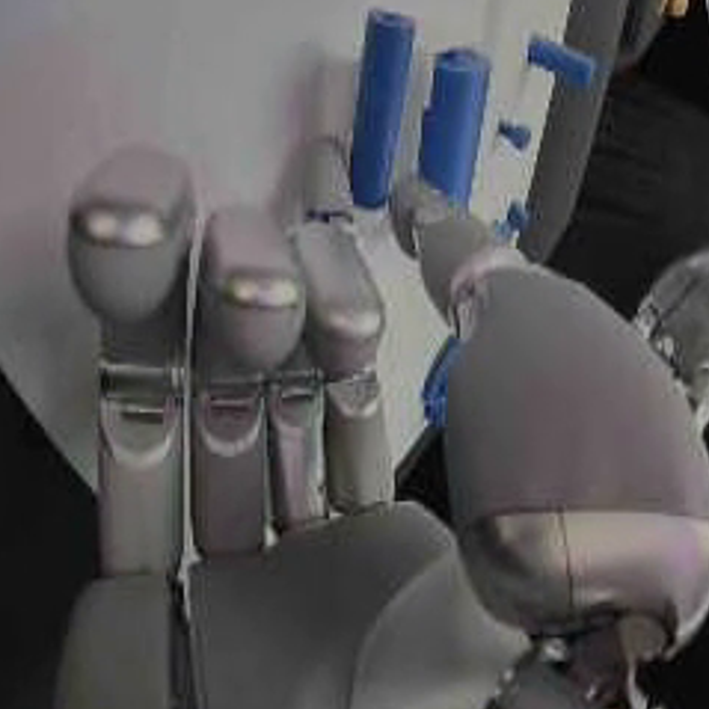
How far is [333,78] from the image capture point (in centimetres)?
11.6

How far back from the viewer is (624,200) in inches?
50.21

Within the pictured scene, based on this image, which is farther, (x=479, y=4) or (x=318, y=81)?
(x=479, y=4)

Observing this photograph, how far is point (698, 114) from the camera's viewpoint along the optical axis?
5.743ft

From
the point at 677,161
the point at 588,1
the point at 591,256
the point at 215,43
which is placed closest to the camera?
the point at 215,43

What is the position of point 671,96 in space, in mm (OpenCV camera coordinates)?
(2066, -1281, 1832)

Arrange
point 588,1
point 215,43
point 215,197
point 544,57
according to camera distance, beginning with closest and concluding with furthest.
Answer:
1. point 215,43
2. point 215,197
3. point 544,57
4. point 588,1

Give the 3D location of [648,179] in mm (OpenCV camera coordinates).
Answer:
(1270, -570, 1356)

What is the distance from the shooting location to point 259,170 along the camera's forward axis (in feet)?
0.374

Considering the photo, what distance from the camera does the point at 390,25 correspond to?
94mm

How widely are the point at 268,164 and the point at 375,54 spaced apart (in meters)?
0.042

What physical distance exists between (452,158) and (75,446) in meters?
0.155

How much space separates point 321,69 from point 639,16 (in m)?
1.466

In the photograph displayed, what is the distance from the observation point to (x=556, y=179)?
0.452 m

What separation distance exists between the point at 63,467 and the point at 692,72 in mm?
3355

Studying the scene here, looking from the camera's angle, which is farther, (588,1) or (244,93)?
(588,1)

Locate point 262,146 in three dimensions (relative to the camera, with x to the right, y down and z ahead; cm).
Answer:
(-2.8, -4.9, 11.1)

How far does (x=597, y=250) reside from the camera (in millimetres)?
1139

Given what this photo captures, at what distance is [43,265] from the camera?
0.260 feet

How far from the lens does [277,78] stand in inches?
4.02

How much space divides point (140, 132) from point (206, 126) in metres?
0.018

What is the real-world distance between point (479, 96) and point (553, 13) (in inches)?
6.37

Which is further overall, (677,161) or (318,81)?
(677,161)
